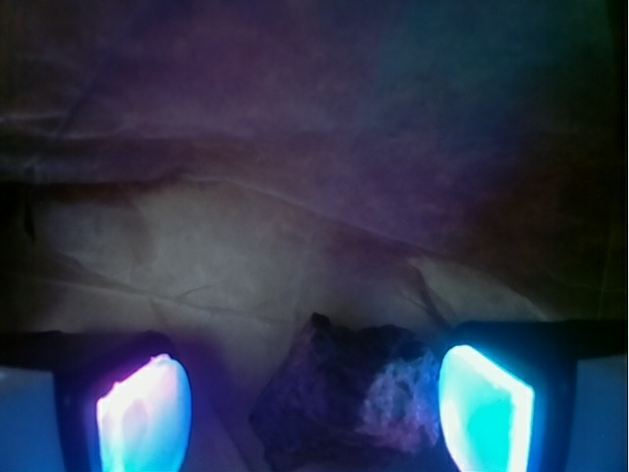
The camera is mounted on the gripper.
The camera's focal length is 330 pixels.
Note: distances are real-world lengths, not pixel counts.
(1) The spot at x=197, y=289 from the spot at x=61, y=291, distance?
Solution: 3.2 cm
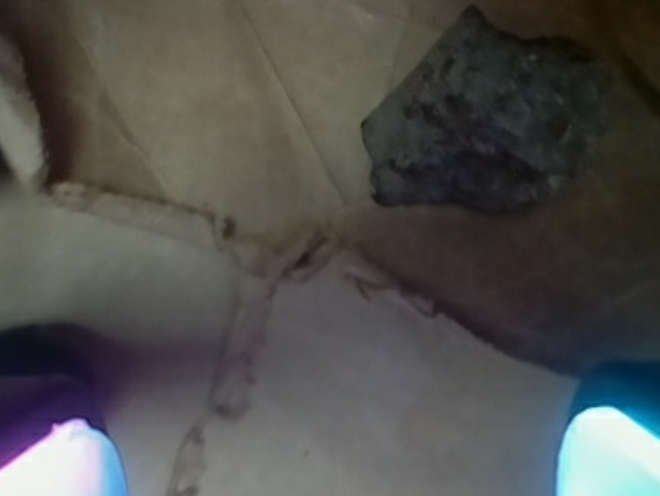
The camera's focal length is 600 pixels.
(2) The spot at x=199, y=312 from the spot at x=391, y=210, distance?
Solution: 3.8 cm
